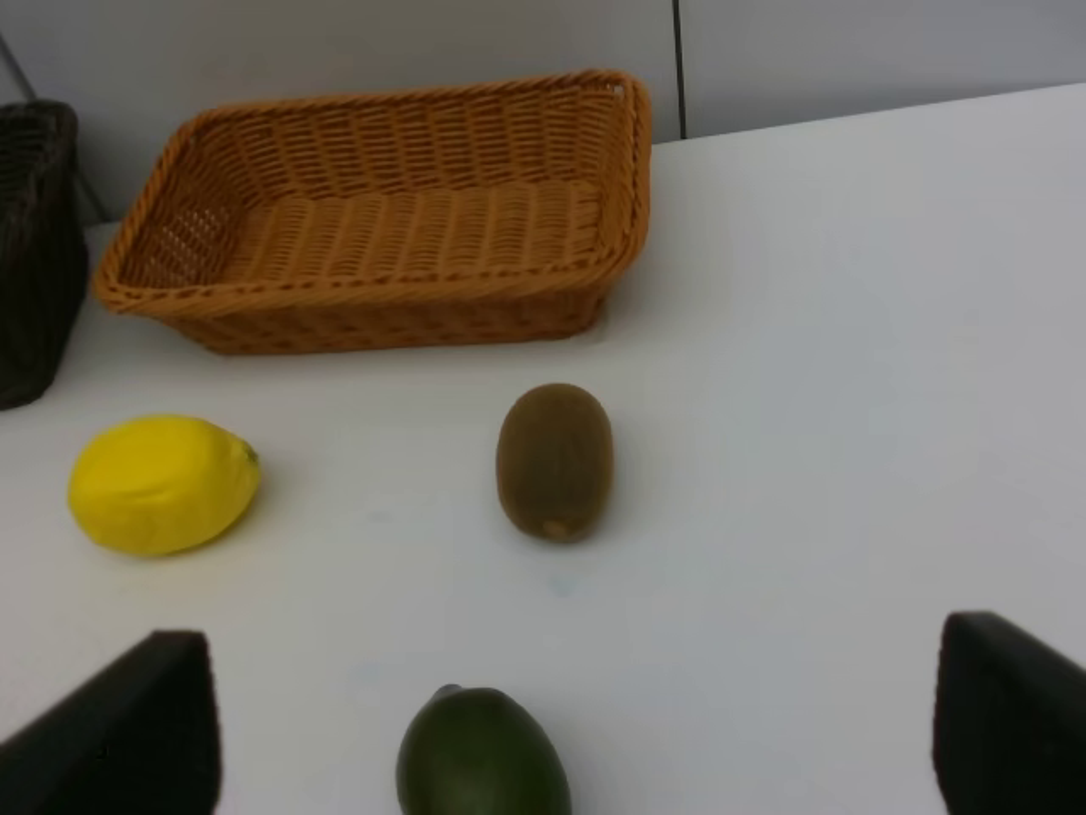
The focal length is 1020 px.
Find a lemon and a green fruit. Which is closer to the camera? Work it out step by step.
Lemon: at (162, 486), depth ≈ 45.0 cm
Green fruit: at (484, 754), depth ≈ 34.4 cm
Compare the depths: 34.4 < 45.0
Closer to the camera: green fruit
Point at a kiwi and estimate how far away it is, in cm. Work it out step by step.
Pixel: (554, 460)
Endpoints: (496, 463), (613, 463)
Span in pixels = 613 - 496 = 117 px
Real span ≈ 5.2 cm
Depth = focal length × real span / span in pixels = 1020 × 5.2 / 117 = 45.3 cm
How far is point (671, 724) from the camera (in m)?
0.396
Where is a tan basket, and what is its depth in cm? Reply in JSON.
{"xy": [391, 213], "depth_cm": 65.9}
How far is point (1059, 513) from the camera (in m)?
0.431
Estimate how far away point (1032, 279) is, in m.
0.526
